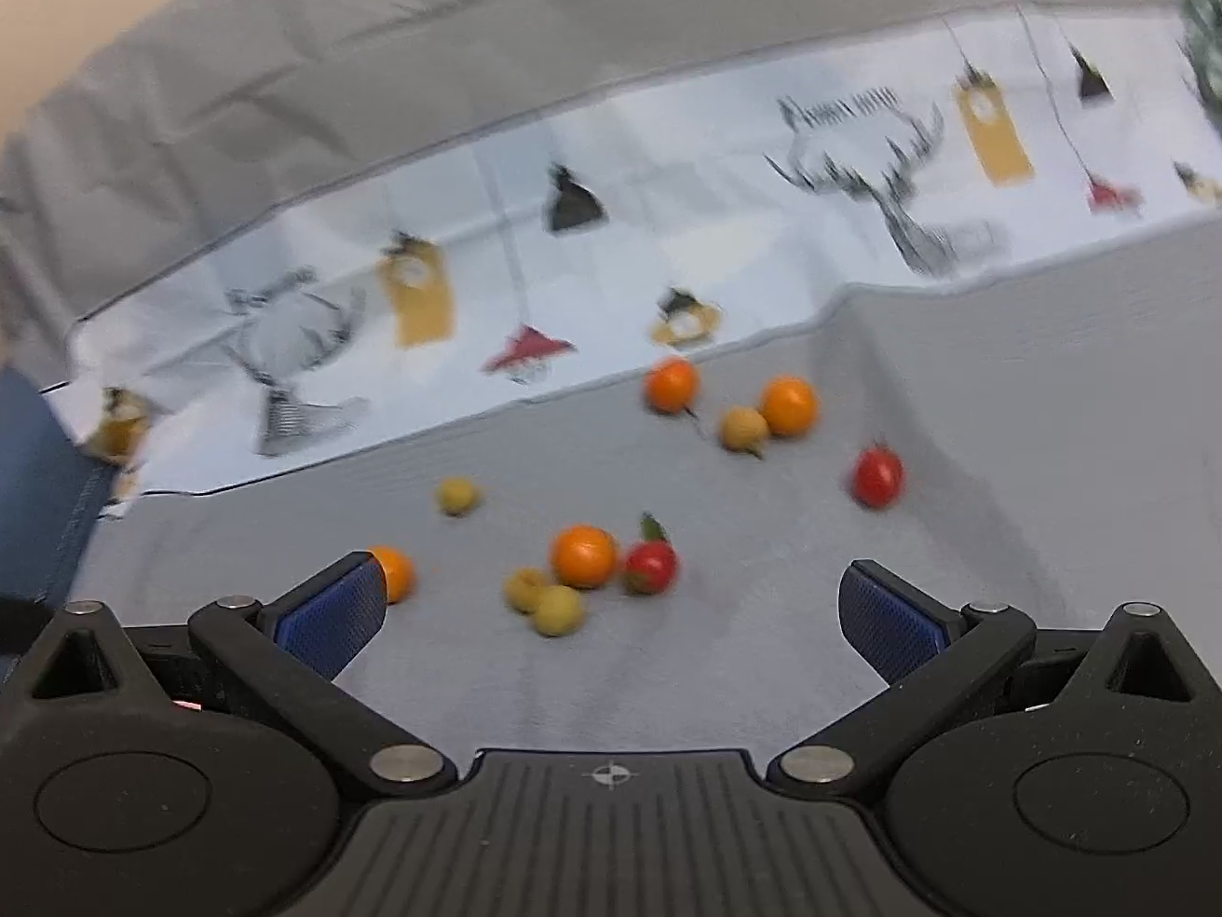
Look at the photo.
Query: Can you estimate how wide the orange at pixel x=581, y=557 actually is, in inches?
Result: 1.5 inches
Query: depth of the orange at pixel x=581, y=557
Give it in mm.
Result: 388 millimeters
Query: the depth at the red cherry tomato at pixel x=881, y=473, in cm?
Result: 38.2 centimeters
